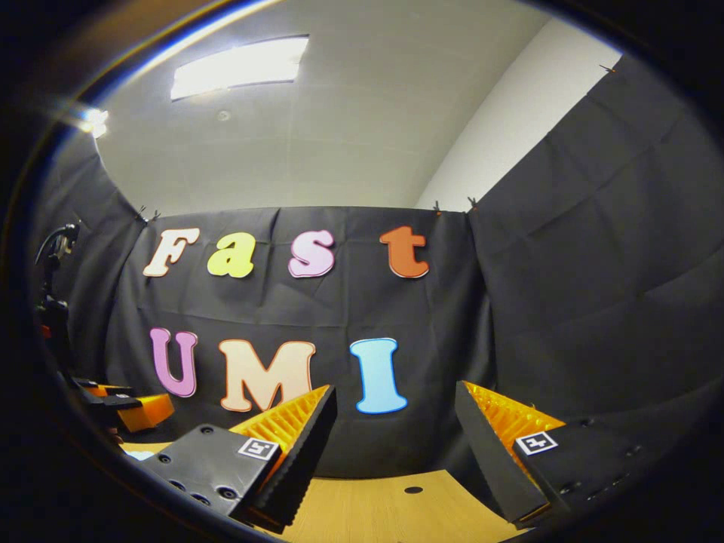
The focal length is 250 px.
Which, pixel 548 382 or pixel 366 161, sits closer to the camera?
pixel 548 382

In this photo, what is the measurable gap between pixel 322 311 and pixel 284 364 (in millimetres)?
255

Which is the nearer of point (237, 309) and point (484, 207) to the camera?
point (237, 309)

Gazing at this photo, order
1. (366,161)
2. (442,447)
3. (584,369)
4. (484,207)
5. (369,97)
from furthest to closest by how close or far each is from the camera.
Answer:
(366,161), (369,97), (484,207), (442,447), (584,369)

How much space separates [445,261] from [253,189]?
232.2 cm

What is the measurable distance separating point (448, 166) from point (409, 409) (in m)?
2.039

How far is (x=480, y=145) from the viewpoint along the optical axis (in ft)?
4.446

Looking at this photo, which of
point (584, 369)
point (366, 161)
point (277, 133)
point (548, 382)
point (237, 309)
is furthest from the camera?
point (366, 161)

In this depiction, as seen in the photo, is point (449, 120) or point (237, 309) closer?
point (237, 309)

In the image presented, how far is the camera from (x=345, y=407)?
65.9 cm

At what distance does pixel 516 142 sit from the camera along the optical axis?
3.182ft

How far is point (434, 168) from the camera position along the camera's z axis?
7.107ft

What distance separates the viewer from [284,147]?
1.911m

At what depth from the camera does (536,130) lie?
794mm

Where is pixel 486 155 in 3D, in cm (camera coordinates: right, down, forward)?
(78.7, -88.7, 127.8)

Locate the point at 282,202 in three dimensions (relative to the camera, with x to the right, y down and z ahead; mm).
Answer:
(-934, -893, 2589)

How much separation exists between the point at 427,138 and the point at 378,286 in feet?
5.850

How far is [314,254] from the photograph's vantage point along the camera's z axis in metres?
0.981

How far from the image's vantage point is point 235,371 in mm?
685

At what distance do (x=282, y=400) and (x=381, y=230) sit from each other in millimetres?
873

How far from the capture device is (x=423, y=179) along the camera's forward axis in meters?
2.313

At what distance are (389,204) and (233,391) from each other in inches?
100.33

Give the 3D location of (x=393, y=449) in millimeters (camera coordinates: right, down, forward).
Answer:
(75, 659, 581)
